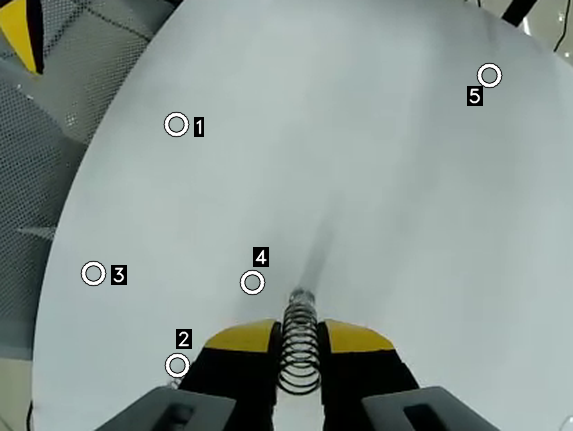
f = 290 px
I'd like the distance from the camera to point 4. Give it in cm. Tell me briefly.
Around 19.5 centimeters.

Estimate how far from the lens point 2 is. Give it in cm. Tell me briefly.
That's 18.6 centimeters.

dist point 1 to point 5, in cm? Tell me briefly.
Estimated: 29.9 centimeters.

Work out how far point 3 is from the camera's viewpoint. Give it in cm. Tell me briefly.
Estimated at 20.1 centimeters.

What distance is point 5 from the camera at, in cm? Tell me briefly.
About 21.6 centimeters from the camera.

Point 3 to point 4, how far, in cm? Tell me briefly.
Straight line: 13.6 centimeters.

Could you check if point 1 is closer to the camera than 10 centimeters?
no

